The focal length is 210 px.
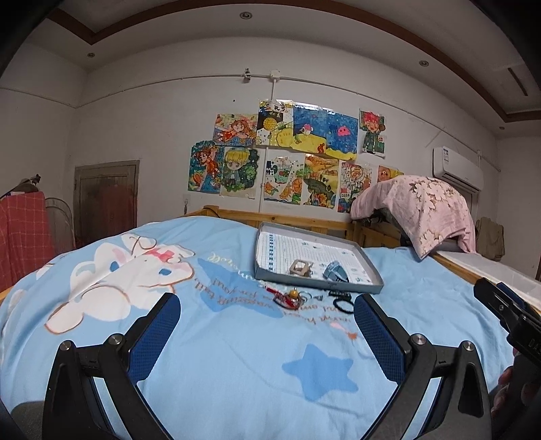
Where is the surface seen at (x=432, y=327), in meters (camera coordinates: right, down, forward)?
(0.315, 0.174, 0.277)

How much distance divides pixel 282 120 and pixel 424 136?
4.282 ft

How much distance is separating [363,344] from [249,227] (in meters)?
0.51

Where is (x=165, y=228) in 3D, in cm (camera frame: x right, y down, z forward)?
(-30.1, -2.2, 55.9)

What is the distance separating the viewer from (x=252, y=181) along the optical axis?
1.43m

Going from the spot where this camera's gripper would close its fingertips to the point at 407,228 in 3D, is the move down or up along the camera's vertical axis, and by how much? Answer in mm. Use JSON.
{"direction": "up", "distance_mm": 68}

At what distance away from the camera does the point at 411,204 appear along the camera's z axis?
2.504 ft

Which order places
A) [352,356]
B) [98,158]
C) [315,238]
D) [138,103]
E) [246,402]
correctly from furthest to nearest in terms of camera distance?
[98,158]
[138,103]
[315,238]
[352,356]
[246,402]

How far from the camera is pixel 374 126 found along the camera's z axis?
132.5cm

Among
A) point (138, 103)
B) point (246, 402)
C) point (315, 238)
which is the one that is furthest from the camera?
point (138, 103)

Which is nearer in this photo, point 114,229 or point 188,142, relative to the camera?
point 188,142

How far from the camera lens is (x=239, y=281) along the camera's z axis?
43.4 centimetres

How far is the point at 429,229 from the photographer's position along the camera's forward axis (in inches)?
25.77

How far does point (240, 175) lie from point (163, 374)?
1.38 m

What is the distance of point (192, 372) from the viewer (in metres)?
0.18

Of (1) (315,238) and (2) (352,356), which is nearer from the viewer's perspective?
(2) (352,356)

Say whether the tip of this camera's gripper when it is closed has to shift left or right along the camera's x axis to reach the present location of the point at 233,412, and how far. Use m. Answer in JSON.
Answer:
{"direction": "left", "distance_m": 0.034}

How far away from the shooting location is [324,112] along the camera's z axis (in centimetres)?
131.5

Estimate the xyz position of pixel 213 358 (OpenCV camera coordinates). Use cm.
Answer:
(-6.4, 14.4, 20.9)

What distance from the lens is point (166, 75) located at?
1.23 meters

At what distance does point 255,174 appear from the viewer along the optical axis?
4.662 feet

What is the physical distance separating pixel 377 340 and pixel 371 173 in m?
1.61

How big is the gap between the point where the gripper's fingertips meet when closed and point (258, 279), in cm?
35.3

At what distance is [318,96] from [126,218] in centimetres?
185.1

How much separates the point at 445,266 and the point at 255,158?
130.4cm

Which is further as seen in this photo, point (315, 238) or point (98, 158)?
point (98, 158)

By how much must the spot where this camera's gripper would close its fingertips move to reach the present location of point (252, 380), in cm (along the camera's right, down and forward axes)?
(-1.7, 12.7, 6.2)
